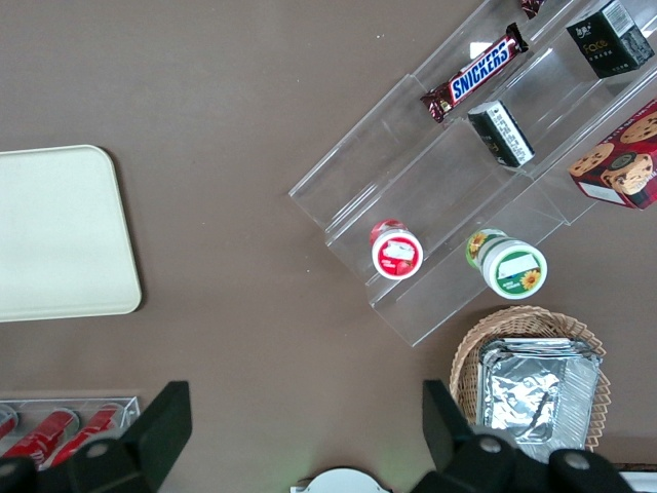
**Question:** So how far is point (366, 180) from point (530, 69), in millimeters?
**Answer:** 244

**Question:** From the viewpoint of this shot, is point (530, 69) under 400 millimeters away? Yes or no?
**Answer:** No

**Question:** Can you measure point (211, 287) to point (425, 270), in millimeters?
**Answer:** 319

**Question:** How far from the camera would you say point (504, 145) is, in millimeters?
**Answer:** 423

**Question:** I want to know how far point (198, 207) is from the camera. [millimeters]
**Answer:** 587

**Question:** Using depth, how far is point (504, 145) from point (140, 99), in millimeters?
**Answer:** 464

